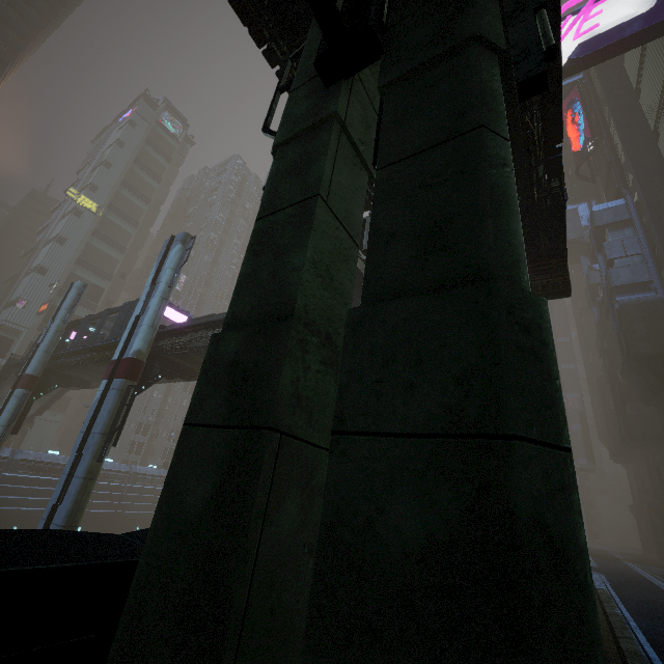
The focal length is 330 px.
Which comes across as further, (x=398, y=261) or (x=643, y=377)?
(x=643, y=377)

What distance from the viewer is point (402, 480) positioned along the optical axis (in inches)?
50.0

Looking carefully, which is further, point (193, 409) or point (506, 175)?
point (193, 409)

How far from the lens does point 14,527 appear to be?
3164cm

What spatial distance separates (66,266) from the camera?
53938 millimetres

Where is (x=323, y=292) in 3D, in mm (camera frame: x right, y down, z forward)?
(-64, -290, 2414)

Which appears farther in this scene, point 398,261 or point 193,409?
point 193,409

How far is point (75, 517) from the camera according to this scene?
13.5m

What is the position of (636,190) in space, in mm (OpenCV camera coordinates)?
(31729, -14756, 34594)

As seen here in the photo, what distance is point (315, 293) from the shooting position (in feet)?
7.65

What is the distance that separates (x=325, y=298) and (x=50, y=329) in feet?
104

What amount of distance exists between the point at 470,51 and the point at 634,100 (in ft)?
182

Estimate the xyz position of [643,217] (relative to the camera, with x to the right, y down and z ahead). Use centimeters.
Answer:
(3193, -1174, 3400)

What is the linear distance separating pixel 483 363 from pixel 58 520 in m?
18.3

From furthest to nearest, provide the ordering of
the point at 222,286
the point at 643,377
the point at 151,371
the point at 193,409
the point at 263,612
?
1. the point at 222,286
2. the point at 643,377
3. the point at 151,371
4. the point at 193,409
5. the point at 263,612

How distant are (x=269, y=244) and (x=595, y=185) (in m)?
67.5

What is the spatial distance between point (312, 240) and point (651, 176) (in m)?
47.7

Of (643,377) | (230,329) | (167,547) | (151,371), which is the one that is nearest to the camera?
(167,547)

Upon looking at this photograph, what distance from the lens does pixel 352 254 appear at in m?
2.88

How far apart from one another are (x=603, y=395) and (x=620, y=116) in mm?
36969

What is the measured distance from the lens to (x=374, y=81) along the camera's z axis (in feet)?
12.4

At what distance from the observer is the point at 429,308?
1534mm

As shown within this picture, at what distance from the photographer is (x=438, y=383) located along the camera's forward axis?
4.46 feet
